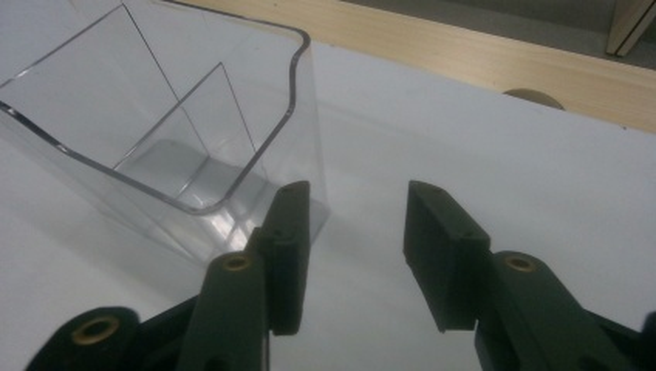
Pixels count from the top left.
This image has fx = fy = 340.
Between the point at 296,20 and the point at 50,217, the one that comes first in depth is the point at 50,217.
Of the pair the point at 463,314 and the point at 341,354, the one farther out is the point at 341,354.
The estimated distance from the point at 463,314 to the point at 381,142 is 14.3 cm.
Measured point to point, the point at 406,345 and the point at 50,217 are 20.5 cm apart.
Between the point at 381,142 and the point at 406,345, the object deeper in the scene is the point at 381,142.
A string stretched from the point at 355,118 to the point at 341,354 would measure 14.1 cm.
